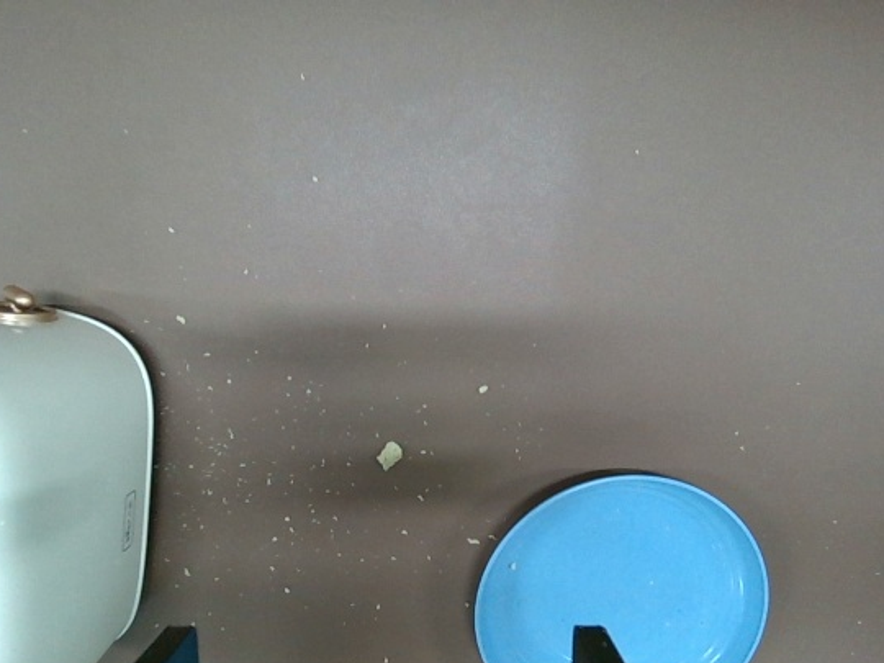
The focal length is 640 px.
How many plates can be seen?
One plate
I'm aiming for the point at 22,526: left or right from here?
Left
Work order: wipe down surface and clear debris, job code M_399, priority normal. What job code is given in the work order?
M_399
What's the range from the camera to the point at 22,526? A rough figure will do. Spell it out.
Two hundred seventy-four millimetres
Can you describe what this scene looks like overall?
A brown-grey surface is scattered with small pale crumbs, including one larger piece near the middle. A blue plate sits at the lower right, and a pale, rounded object with a copper-coloured knob is at the left edge. Dark gripper tips show at the bottom of the photo.
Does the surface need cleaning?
Yes, there are bits scattered over it.
